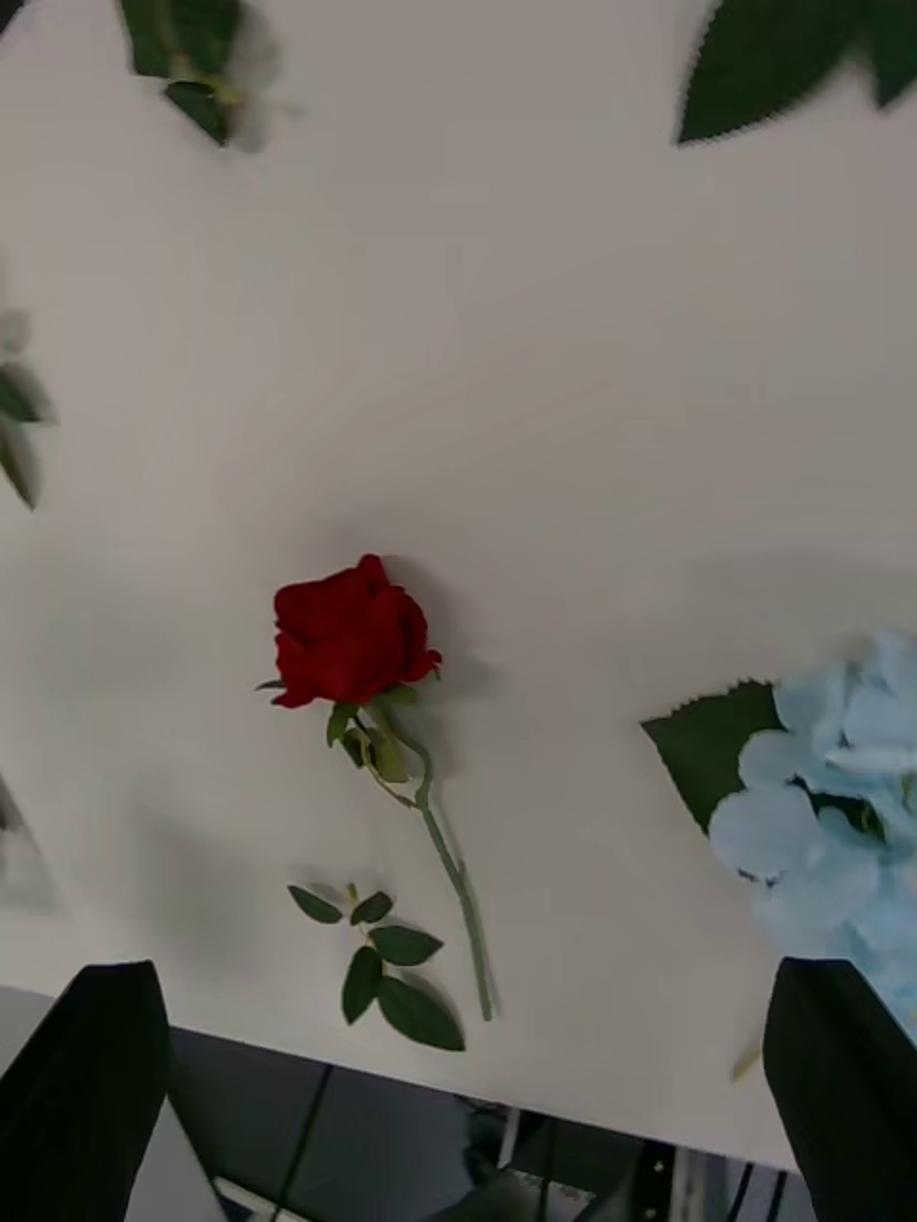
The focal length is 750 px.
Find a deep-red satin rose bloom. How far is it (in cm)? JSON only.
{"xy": [358, 634], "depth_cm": 35.8}
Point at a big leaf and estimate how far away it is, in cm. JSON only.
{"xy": [702, 749], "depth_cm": 29.5}
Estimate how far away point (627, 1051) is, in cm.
43.9
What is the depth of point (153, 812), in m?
0.62
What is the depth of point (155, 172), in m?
0.39
